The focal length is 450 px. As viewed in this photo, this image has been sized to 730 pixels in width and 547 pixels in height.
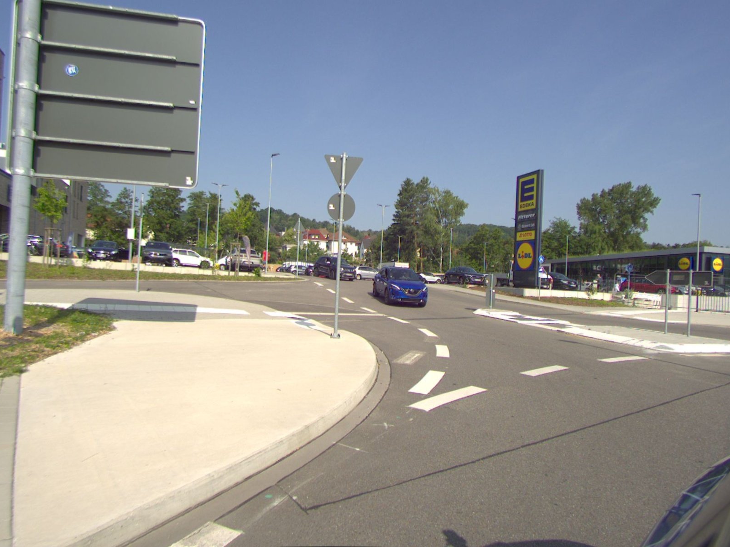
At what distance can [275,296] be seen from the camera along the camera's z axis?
19668mm

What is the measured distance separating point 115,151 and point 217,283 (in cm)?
1563

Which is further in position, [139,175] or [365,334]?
[365,334]

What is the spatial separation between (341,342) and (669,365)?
6.32 m

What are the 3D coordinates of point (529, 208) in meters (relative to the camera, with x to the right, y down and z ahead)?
(11.47, -4.36, 32.52)

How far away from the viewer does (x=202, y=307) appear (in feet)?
42.8

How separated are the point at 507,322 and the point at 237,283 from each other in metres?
13.5

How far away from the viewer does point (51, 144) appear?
7.35 metres

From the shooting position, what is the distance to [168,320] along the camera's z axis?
10.4 meters

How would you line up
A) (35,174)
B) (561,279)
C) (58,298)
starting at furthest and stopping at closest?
(561,279), (58,298), (35,174)

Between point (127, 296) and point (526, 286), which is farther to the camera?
point (526, 286)

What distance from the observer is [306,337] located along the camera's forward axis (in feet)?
30.4

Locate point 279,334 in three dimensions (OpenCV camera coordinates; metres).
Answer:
(-1.77, 1.22, 9.26)

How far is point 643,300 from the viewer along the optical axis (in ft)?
102

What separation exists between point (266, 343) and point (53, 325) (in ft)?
14.1

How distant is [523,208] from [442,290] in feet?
28.4

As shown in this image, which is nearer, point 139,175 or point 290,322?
point 139,175

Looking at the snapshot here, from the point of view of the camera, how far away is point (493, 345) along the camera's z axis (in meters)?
10.5

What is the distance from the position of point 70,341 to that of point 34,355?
112 centimetres

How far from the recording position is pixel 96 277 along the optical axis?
21.4m

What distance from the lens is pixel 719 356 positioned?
1075cm

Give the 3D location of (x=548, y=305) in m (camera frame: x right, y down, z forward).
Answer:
(9.60, 1.64, 24.64)

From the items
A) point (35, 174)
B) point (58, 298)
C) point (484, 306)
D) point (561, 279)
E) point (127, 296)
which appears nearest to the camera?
point (35, 174)
